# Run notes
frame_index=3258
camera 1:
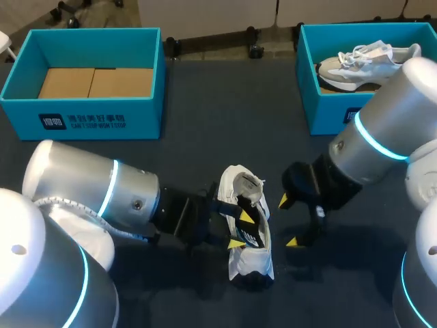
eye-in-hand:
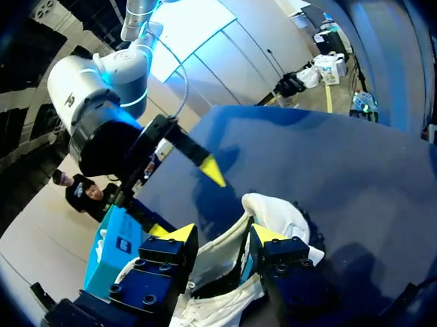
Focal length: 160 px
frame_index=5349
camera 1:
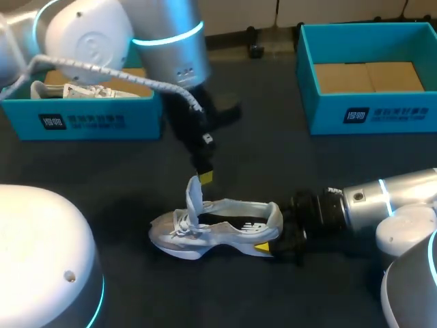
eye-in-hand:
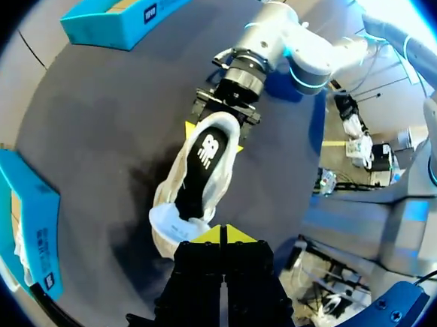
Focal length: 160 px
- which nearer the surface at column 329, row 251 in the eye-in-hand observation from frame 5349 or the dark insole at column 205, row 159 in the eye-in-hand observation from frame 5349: The dark insole at column 205, row 159 in the eye-in-hand observation from frame 5349.
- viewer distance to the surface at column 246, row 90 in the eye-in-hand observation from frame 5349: 8in.
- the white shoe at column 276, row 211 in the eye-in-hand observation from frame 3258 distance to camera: 4in.
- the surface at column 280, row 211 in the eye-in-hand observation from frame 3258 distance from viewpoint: 4in.
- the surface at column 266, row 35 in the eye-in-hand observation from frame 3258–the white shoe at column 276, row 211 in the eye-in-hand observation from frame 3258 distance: 99in.
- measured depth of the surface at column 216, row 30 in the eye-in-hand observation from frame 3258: 42in.
